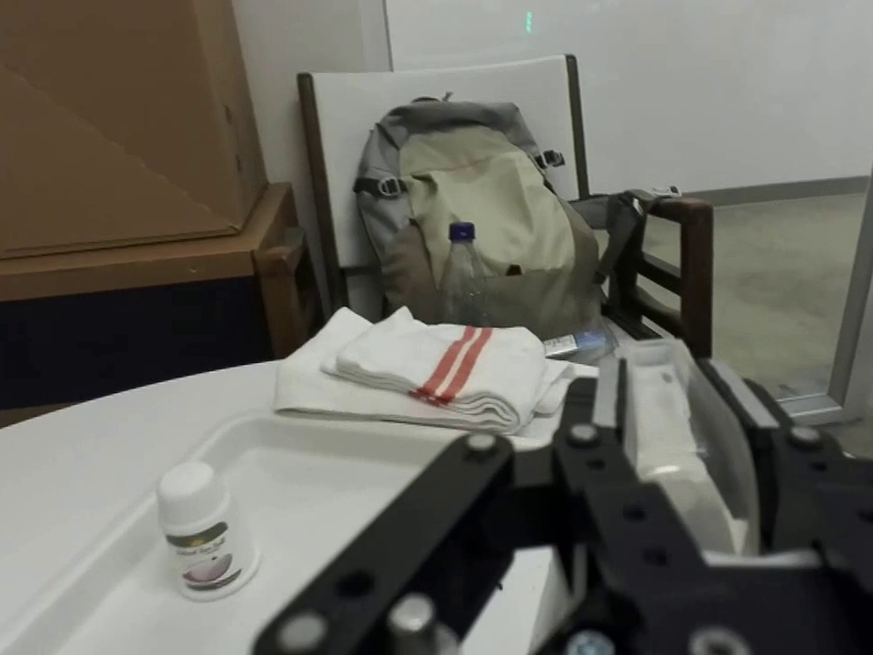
Operator: The white tray at pixel (315, 471) doesn't move. Which direction in the frame, up or down, does the backpack at pixel (452, 165) have to travel to reach it?
Robot: down
Operator: Direction in the image for moving the small white bottle to the towel at pixel (315, 392)? Answer up or down.
Robot: up
Operator: When the backpack at pixel (452, 165) is moved over to the towel at pixel (315, 392), does it end up farther from the camera or closer to it?
Robot: closer
